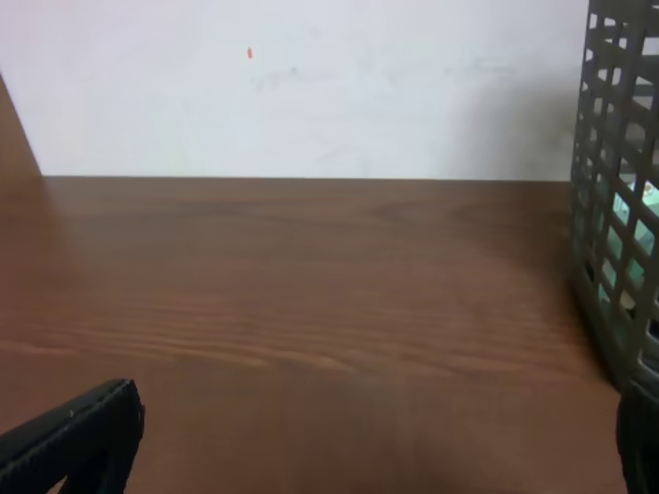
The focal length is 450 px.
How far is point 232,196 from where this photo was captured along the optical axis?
1.934 ft

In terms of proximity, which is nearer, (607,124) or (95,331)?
(607,124)

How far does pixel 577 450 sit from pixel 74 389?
0.34 metres

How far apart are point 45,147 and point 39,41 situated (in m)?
0.15

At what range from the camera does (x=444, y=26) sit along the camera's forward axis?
20.06 inches

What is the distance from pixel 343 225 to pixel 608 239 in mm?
277

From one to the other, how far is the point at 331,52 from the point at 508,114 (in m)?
0.23

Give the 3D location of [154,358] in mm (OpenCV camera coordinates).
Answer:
(-132, 85, 343)

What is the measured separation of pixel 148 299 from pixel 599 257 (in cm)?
37.2

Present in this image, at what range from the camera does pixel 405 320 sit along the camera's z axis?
36.2cm

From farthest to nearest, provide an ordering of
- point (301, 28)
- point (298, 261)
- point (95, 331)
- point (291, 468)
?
point (301, 28), point (298, 261), point (95, 331), point (291, 468)

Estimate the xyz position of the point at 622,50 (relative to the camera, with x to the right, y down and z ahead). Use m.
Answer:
(0.169, -0.114, 0.246)

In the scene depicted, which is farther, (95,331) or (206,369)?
(95,331)

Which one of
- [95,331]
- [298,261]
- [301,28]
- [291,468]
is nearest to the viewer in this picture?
[291,468]

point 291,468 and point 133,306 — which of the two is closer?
point 291,468

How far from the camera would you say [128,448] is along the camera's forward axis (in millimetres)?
94

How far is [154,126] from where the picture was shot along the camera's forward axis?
633mm

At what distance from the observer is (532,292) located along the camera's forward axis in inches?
15.02

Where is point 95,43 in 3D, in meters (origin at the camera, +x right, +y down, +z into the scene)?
(-0.301, -0.263, 0.587)

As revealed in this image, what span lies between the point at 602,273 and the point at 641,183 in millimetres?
96

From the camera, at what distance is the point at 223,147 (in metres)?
0.63

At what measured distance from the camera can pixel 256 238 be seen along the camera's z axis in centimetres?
49.2

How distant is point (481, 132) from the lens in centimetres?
56.4
